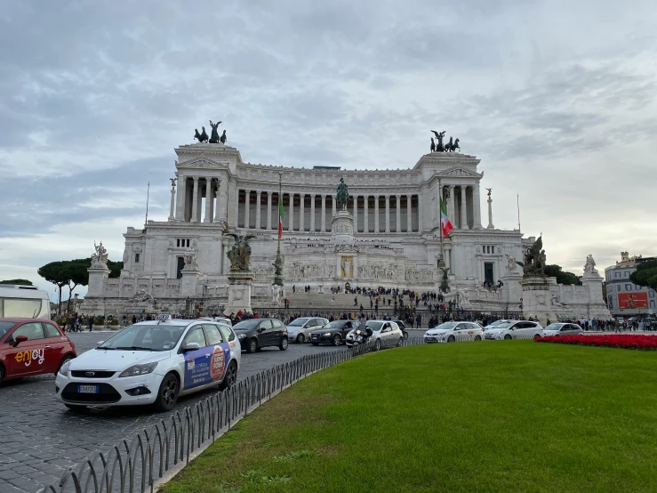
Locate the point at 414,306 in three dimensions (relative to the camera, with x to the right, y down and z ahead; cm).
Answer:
(849, 591, 4903)

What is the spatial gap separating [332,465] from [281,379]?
617 centimetres

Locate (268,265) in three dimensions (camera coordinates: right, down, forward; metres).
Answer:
(-8.30, 2.62, 68.38)

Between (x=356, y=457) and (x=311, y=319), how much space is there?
79.1 ft

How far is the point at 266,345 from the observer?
75.6 ft

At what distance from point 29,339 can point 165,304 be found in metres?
37.3

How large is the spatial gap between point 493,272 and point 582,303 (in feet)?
83.3

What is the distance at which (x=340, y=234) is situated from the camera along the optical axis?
251 ft

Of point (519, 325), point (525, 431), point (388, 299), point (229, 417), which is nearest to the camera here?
point (525, 431)

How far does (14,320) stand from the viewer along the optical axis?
12.6m

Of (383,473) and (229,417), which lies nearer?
(383,473)

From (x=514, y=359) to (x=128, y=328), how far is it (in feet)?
36.6

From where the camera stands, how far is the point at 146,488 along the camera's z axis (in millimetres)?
5562

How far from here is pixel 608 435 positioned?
22.6ft

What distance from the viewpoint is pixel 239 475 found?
19.0ft

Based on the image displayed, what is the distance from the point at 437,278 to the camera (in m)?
64.9

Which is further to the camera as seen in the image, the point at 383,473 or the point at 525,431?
the point at 525,431

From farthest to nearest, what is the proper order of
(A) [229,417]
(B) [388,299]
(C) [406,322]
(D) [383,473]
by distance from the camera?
(B) [388,299]
(C) [406,322]
(A) [229,417]
(D) [383,473]

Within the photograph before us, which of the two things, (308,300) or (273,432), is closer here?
(273,432)

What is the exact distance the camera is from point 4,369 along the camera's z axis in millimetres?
12000

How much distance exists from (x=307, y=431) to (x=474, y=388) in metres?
4.57

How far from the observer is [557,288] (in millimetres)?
54875

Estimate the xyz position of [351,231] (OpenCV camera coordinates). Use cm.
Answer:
(365, -231, 7856)
